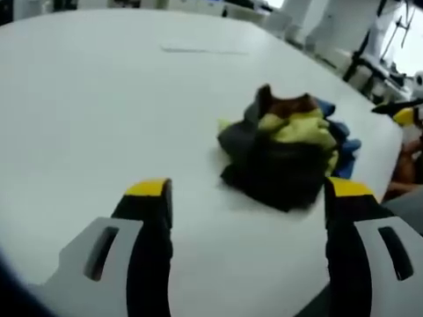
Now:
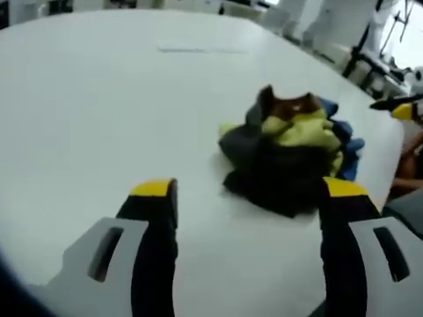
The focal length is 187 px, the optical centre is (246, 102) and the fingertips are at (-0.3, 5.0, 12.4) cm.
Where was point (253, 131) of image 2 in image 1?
[251, 127]
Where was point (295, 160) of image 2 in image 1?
[291, 156]
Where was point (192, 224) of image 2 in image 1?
[189, 219]
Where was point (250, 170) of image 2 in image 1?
[247, 164]
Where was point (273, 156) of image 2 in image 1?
[269, 151]
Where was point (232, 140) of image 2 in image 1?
[231, 135]
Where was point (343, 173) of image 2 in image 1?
[338, 172]
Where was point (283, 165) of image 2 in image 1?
[280, 161]
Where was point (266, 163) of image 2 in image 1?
[263, 158]
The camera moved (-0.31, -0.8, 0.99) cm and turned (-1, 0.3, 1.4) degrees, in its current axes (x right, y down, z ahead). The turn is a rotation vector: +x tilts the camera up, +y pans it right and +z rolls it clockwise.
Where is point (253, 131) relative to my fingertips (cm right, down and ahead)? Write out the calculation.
Same point in image 1: (251, 127)
Lens distortion: small
With the camera's turn undone = (251, 127) rotated by (1, -0.3, -1.4) degrees = (251, 124)
Parallax in y = 124 − 131 = -7 px, too small to triangulate
Depth ≈ 22.7 cm
Right of the camera = (x − centre x) × depth ÷ focal length = (253 − 246) × 22.7 ÷ 187 = 0.8 cm
Down from the camera = (y − centre y) × depth ÷ focal length = (131 − 102) × 22.7 ÷ 187 = 3.5 cm
Offset = (right, down, depth) − fingertips = (0.8, 3.5, 22.7) − (-0.3, 5.0, 12.4) = (1.1, -1.5, 10.3) cm
Between the fingers? no
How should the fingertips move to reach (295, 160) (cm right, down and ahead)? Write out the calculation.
Same point in image 1: (291, 156)
Lens distortion: small
With the camera's turn undone = (291, 156) rotated by (1, -0.3, -1.4) degrees = (291, 151)
Parallax in y = 151 − 160 = -9 px, too small to triangulate
Depth ≈ 20.4 cm
Right of the camera ≈ 5.6 cm
Down from the camera ≈ 6.7 cm
Offset = (right, down, depth) − fingertips = (5.6, 6.7, 20.4) − (-0.3, 5.0, 12.4) = (5.9, 1.7, 8.0) cm
Between the fingers? no
